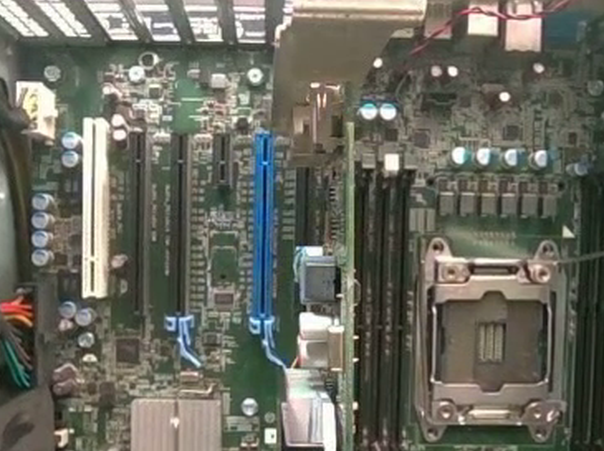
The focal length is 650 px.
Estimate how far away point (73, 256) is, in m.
0.325
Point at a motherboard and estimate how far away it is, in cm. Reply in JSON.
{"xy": [505, 180], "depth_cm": 32.6}
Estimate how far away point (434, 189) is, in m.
0.327
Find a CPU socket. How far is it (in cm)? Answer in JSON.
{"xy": [487, 313], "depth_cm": 32.8}
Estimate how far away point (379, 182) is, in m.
0.322
